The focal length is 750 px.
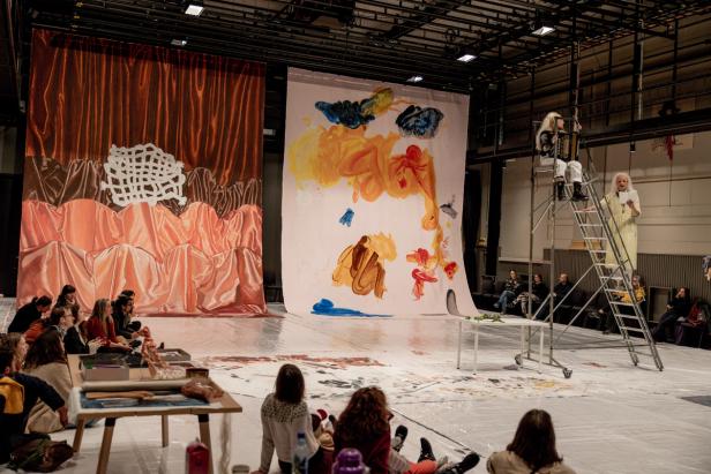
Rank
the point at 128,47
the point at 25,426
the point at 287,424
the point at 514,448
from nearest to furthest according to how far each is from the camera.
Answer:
the point at 514,448 < the point at 287,424 < the point at 25,426 < the point at 128,47

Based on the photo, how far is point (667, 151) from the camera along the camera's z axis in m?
12.7

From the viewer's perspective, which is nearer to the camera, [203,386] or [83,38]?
[203,386]

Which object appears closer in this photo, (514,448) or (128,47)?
(514,448)

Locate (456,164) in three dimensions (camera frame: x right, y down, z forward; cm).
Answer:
(198, -142, 1470)

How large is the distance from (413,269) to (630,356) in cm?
533

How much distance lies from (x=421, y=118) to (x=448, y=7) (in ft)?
10.2

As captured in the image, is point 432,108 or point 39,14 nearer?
point 39,14

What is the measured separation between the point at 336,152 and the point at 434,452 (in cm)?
939

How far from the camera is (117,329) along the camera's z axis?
7.88 m

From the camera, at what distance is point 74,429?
4816 millimetres

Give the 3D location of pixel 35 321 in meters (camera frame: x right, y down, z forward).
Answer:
(-2.87, 0.75, 6.72)

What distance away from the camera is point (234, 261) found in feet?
41.9

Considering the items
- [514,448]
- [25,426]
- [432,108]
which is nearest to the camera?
[514,448]

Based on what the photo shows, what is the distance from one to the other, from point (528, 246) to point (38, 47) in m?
9.95

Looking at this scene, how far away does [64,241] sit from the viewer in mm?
11672

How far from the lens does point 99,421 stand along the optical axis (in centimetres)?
502

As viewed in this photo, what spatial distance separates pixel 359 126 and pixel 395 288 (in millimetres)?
3065

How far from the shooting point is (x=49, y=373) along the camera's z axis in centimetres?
446

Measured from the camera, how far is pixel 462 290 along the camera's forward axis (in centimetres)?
1438

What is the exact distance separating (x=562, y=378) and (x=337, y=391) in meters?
2.56

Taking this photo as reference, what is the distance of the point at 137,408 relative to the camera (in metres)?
3.41

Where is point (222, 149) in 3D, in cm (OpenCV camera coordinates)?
(-228, -150, 1284)
